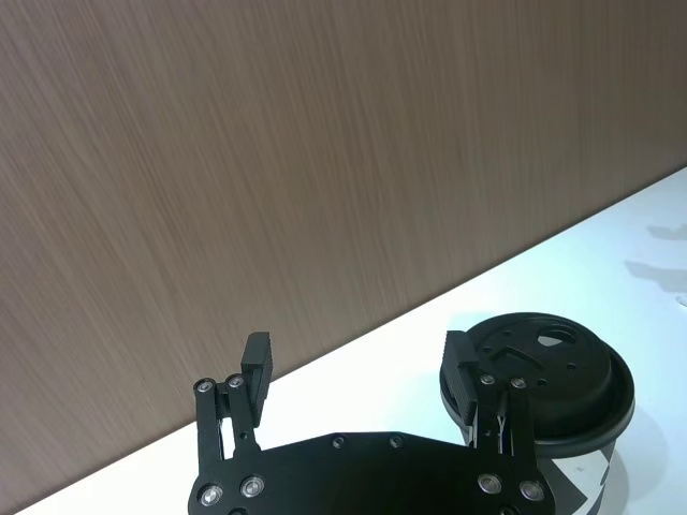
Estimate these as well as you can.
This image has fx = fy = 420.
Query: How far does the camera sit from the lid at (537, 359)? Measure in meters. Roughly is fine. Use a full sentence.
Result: The camera is separated from the lid at (537, 359) by 0.20m.
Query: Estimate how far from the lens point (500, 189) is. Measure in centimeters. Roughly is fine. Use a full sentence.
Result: Looking through the camera, point (500, 189) is about 47cm away.
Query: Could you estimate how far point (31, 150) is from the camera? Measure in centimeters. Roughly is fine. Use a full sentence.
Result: From the lens, point (31, 150) is about 28cm away.
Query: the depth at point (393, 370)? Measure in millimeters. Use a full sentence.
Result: The z-distance from the camera to point (393, 370) is 386mm.
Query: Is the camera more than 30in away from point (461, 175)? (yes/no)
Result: No.
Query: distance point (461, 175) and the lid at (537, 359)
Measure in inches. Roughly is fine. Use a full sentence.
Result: In the real scene, point (461, 175) and the lid at (537, 359) are separated by 11in, point to point.
